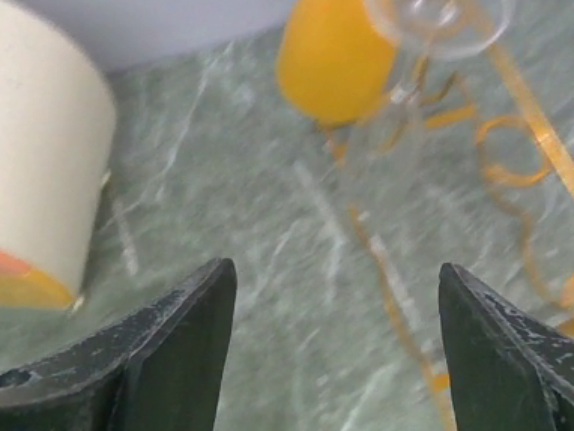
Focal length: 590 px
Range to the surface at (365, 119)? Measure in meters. 0.418
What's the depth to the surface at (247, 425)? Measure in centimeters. 51.9
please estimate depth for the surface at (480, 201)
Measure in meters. 0.594
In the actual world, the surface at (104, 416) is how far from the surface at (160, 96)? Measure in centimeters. 59.2
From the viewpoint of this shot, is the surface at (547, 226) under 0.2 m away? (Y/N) N
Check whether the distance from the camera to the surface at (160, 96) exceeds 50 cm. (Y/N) Y
